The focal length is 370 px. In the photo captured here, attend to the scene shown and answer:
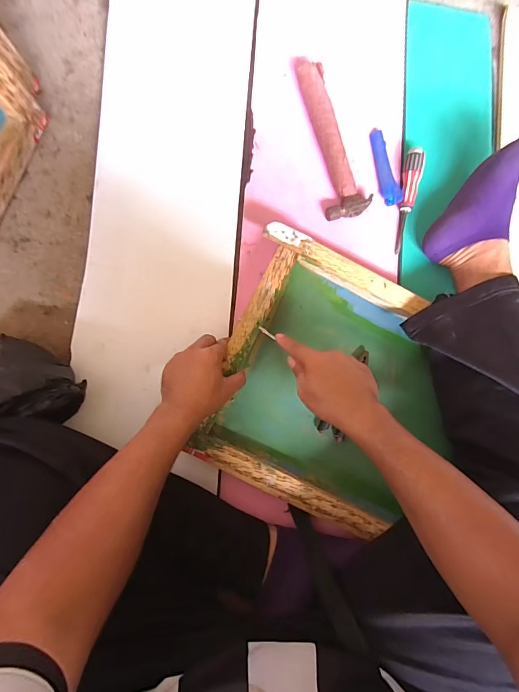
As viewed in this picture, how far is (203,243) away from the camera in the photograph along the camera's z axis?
23.62 inches

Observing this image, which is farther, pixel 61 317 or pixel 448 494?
pixel 61 317

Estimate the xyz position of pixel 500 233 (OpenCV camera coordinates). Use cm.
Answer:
(37.3, -17.4, 57.1)

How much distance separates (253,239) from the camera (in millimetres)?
605

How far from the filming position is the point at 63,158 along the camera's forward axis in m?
0.590

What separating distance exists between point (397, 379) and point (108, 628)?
0.500 meters

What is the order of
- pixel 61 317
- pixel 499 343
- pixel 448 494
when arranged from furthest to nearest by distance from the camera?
pixel 61 317, pixel 499 343, pixel 448 494

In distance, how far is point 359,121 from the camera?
2.085ft

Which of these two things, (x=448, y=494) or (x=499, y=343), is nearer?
(x=448, y=494)

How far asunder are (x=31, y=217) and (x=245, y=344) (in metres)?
0.388

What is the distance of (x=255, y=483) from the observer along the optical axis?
534 mm

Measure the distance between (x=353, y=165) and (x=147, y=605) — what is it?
0.706 metres

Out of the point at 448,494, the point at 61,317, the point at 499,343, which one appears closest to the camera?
the point at 448,494

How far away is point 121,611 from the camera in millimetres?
412

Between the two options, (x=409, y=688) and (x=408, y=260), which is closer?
(x=409, y=688)

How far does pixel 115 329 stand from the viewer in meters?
0.565

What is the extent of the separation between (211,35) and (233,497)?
75.7cm

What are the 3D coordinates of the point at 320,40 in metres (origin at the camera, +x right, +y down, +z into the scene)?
(0.105, -0.529, 0.638)

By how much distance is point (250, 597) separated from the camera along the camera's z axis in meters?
0.478

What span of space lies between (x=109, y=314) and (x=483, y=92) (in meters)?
0.750

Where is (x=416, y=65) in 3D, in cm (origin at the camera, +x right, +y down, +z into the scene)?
(28.3, -50.5, 66.3)

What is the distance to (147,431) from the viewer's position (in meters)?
0.432

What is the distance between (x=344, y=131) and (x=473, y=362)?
0.436 meters
